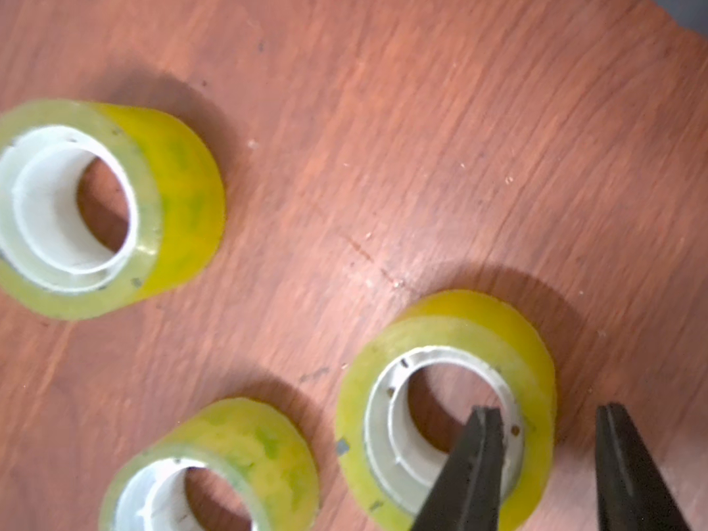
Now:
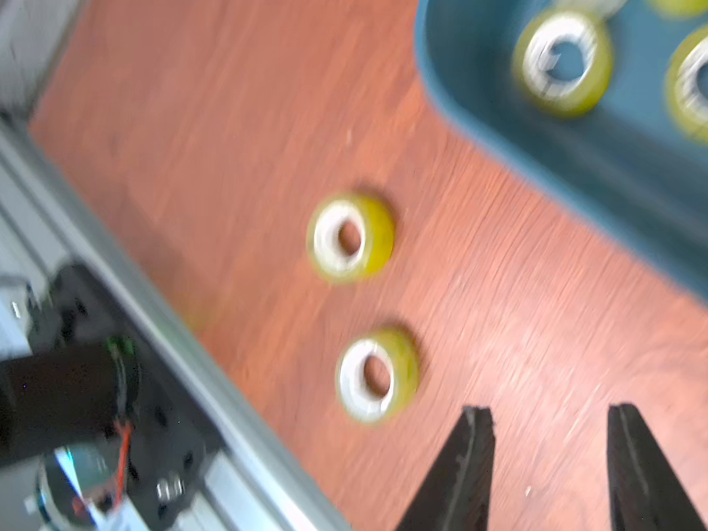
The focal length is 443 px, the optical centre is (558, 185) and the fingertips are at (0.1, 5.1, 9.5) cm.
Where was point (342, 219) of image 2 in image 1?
[79, 163]
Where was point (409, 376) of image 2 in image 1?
[298, 501]
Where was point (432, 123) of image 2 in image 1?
out of view
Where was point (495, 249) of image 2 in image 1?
[479, 213]
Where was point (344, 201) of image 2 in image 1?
[77, 120]
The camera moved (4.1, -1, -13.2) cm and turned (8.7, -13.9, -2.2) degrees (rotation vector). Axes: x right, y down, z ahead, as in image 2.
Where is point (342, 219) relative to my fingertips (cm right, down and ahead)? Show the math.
Same point in image 1: (79, 163)
Lens distortion: small
Without the rotation = (79, 163) rotated by (-8.7, 13.9, 2.2) degrees = (266, 215)
Parallax in x = 266 - 342 = -76 px
Pixels from centre = 266 - 558 = -292 px
Depth = (focal length × move right - pixels from centre × move ahead) / parallax = (443 × 4.1 - (-292) × (-13.2)) / (-76) = (1816.3 - 3854.4) / (-76) = -2038.1 / (-76) = 26.8 cm
Right of the camera ≈ -13.0 cm
Down from the camera ≈ 1.9 cm
From the fingertips = (right, down, depth) - fingertips = (-13.0, 1.9, 26.8) - (0.1, 5.1, 9.5) = (-13.1, -3.2, 17.3) cm
Between the fingers? no
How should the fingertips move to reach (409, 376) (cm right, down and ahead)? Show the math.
Same point in image 1: (298, 501)
Lens distortion: small
Without the rotation = (298, 501) rotated by (-8.7, 13.9, 2.2) degrees = (392, 561)
Parallax in y = 561 - 376 = 185 px
Pixels from centre = 561 - 185 = 376 px
Depth = (focal length × move down - pixels from centre × move ahead) / parallax = (443 × (-1) - 376 × (-13.2)) / 185 = (-443 - (-4963.2)) / 185 = 4520.2 / 185 = 24.4 cm
Right of the camera ≈ -8.2 cm
Down from the camera ≈ 9.9 cm
From the fingertips = (right, down, depth) - fingertips = (-8.2, 9.9, 24.4) - (0.1, 5.1, 9.5) = (-8.3, 4.8, 14.9) cm
Between the fingers? no
